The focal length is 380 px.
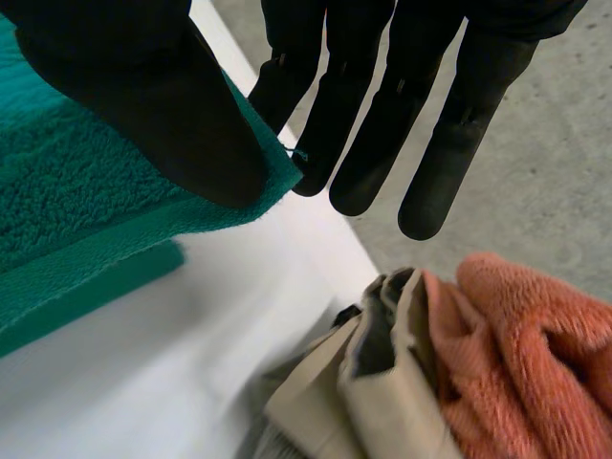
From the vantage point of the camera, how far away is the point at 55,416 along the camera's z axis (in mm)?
150

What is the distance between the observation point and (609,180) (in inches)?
17.94

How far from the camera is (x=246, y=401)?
9.03 inches

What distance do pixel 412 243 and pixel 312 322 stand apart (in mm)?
261

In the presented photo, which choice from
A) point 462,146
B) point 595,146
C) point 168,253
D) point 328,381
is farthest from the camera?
point 595,146

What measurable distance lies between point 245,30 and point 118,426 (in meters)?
0.553

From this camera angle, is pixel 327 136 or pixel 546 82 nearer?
pixel 327 136

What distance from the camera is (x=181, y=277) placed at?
234 millimetres

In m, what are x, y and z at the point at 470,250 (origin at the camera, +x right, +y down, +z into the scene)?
(0.238, 0.034, 0.532)

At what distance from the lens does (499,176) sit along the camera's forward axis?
0.499 meters

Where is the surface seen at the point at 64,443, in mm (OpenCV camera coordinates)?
(-95, 86, 148)

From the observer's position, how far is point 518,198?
0.498 metres

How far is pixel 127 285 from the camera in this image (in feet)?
0.667

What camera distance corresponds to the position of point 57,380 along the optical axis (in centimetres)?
15.6

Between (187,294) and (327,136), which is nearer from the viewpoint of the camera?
(327,136)

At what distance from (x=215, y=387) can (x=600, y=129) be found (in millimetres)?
512

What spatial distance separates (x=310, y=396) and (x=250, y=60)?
524mm

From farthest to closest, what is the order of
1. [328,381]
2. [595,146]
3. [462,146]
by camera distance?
[595,146], [328,381], [462,146]

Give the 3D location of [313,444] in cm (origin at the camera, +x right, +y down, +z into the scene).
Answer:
(0.5, 9.5, 16.2)

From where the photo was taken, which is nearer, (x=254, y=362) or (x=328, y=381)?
(x=328, y=381)

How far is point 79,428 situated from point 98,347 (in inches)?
1.34

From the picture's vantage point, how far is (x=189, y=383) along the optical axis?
203mm

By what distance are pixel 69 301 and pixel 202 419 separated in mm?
91
